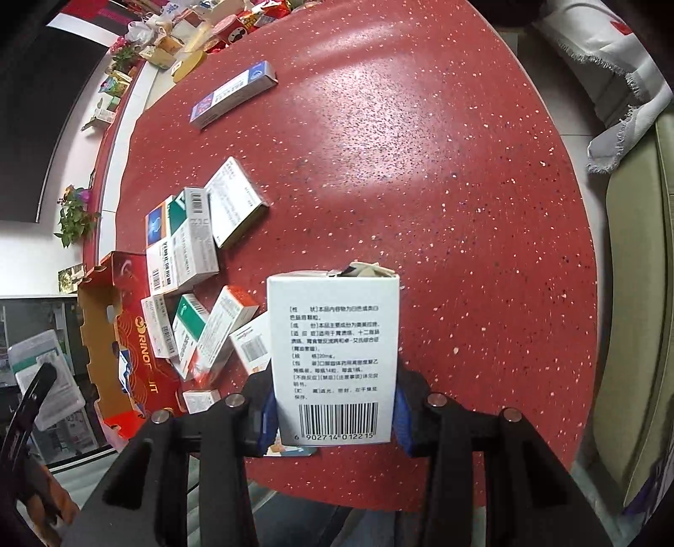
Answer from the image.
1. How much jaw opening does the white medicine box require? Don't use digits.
Forty-five millimetres.
